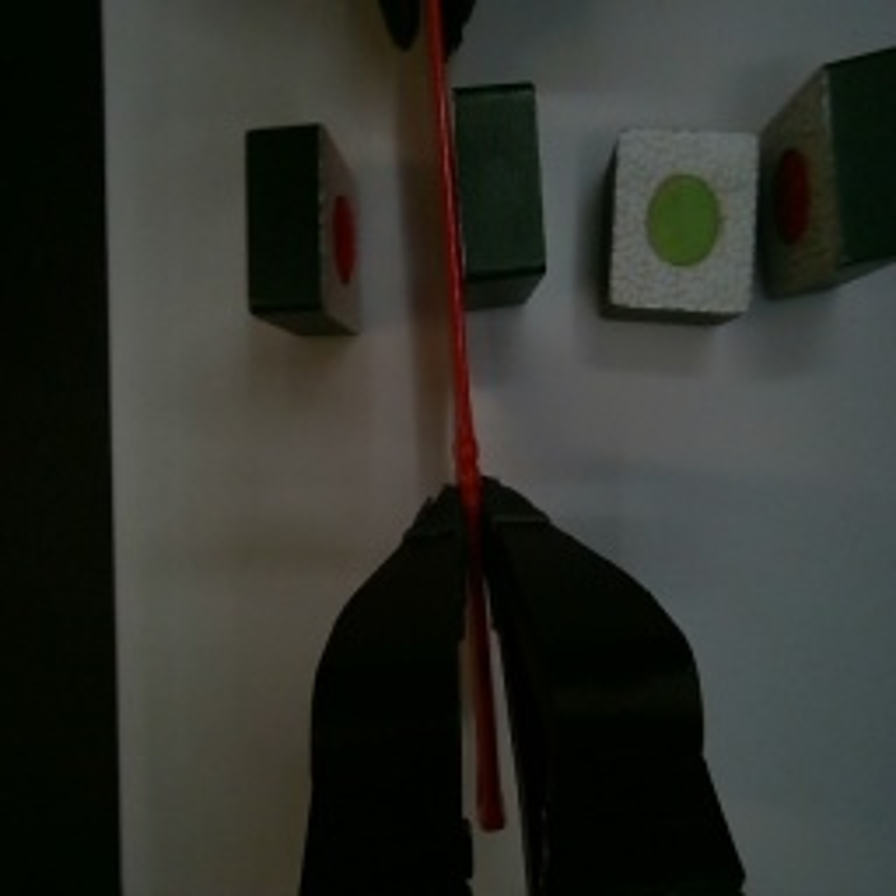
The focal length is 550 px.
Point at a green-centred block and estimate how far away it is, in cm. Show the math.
Pixel: (687, 218)
Endpoints: (612, 222), (755, 229)
Size in the image = sqrt((755 - 612)**2 + (229 - 222)**2) = 143 px
Actual size ~ 3.4 cm
Distance = focal length * actual size / size in the image = 550 * 3.4 / 143 = 13.1 cm
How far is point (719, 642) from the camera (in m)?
0.148
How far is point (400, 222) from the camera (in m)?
0.151
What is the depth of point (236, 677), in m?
0.159
